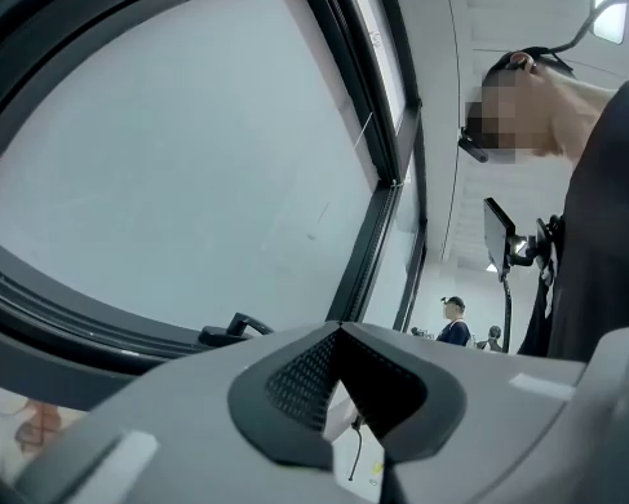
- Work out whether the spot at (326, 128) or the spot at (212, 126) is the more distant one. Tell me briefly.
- The spot at (326, 128).
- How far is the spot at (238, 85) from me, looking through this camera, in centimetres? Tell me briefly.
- 26.7 cm, roughly.
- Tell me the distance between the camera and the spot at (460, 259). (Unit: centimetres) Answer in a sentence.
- It's roughly 339.5 cm from the lens.
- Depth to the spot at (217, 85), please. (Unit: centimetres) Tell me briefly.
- Roughly 24.0 cm from the viewpoint.
